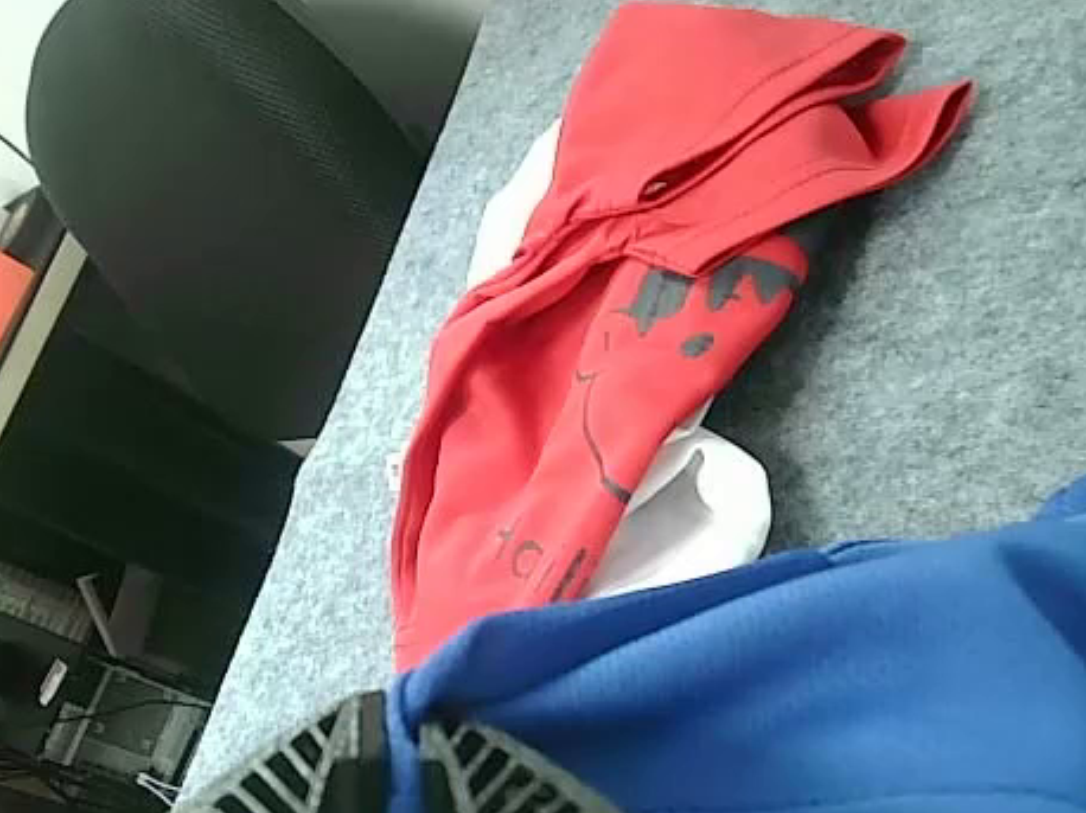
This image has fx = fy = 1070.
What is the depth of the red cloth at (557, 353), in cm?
35.1
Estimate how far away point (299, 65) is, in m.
0.579
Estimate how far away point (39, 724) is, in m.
1.494
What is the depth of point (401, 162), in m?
0.604
